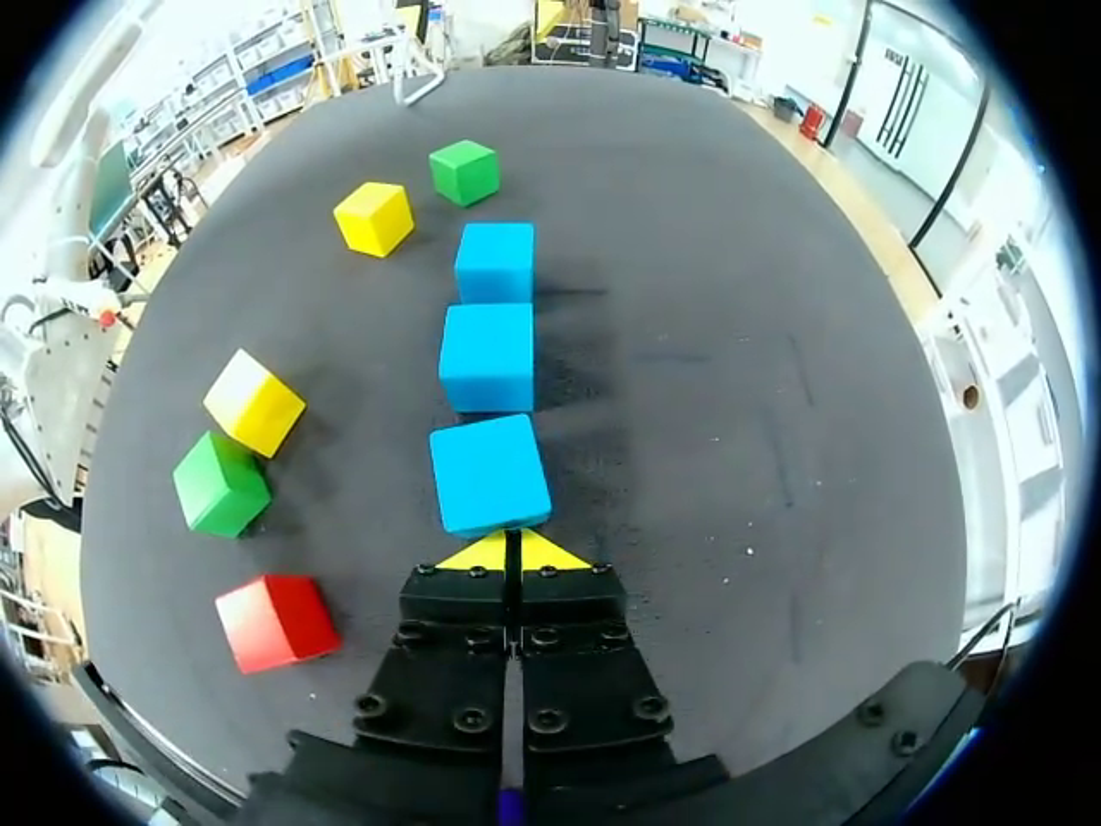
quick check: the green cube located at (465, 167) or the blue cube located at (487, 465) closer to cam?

The blue cube, it seems.

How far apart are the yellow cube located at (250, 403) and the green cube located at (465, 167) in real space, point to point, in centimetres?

Roughly 16.3 centimetres.

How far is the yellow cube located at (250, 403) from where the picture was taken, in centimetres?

That's 10.9 centimetres.

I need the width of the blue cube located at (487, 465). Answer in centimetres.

Around 3.0 centimetres, I'd say.

